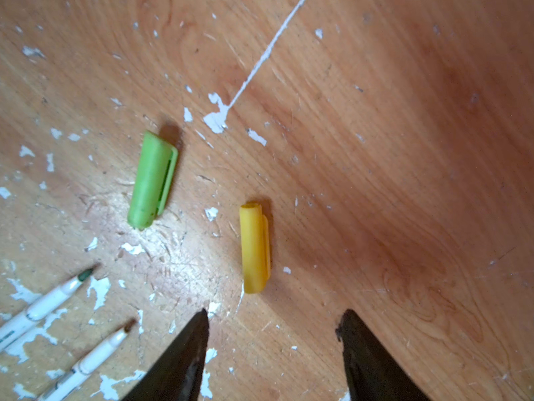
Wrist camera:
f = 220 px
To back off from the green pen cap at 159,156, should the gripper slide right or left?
right
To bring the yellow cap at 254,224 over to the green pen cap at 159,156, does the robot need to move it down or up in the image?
up
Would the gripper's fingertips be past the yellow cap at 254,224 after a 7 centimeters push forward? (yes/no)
yes
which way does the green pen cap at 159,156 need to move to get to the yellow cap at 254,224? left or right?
right
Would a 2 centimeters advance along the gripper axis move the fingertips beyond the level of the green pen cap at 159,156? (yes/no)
no
